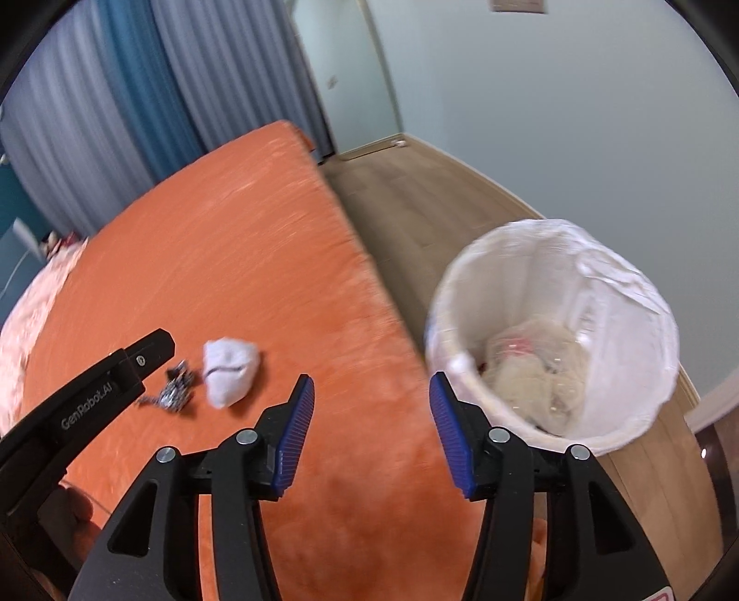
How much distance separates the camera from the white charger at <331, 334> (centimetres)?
Not in this picture

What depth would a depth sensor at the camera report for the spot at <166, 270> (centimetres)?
46.6

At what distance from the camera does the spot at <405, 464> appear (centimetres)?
19.5

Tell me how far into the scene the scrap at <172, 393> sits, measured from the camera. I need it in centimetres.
24.7

